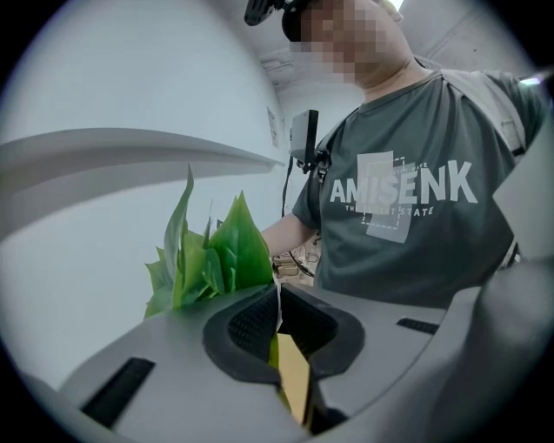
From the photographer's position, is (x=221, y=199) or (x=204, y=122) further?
(x=221, y=199)

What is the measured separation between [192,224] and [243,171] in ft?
2.42

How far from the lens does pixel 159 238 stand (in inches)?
17.29

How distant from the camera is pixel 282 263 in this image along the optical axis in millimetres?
1762

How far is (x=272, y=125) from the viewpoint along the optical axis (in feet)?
5.32

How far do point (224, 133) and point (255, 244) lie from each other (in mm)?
795

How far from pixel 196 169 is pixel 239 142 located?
0.35 meters

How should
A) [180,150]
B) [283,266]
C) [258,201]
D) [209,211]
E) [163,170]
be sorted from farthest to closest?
[283,266]
[258,201]
[209,211]
[180,150]
[163,170]

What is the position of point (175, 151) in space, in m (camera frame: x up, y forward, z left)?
(0.340, 0.495, 0.490)

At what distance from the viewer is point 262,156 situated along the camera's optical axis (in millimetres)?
1204

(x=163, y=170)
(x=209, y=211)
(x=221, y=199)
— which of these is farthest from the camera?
(x=221, y=199)

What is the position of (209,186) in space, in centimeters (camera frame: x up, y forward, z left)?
(21.4, 73.9, 41.5)

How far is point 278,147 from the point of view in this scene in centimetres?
185.6

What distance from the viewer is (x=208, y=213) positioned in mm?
728

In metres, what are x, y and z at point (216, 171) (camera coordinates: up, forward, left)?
(0.337, 0.799, 0.406)

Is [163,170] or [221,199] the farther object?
[221,199]

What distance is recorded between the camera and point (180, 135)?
37.6 cm

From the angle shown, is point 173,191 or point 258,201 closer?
point 173,191

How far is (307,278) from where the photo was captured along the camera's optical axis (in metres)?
1.62

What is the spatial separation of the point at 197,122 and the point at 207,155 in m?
0.28

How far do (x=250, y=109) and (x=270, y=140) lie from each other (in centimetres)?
54.7

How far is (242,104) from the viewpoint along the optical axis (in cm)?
83.2
